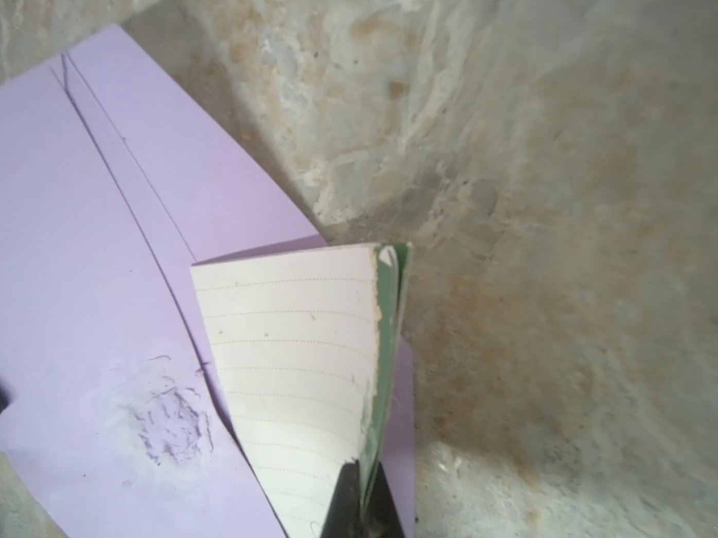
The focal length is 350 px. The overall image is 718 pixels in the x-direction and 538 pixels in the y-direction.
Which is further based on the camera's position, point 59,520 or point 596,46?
point 59,520

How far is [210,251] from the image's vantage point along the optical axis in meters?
0.12

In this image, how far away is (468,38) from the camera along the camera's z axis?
0.09 meters

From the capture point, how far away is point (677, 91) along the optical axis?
7.4 cm

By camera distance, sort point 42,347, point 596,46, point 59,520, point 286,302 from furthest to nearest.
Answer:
point 59,520, point 42,347, point 286,302, point 596,46

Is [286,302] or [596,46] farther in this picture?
[286,302]

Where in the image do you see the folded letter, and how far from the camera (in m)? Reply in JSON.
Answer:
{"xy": [288, 374], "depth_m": 0.109}

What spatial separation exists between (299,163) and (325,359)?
57 mm

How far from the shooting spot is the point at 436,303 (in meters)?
0.10

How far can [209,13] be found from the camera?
0.11 meters

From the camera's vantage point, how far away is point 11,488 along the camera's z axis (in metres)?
0.23

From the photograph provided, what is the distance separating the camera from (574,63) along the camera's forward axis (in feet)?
0.26

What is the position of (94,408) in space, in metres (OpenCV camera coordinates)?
(-0.102, 0.050, 0.130)

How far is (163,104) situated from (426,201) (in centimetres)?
9.5

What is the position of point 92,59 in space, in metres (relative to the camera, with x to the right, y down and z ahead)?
(-0.097, -0.071, 0.128)

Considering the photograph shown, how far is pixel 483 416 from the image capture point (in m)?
0.10

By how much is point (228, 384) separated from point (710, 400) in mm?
133

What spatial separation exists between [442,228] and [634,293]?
4.6cm
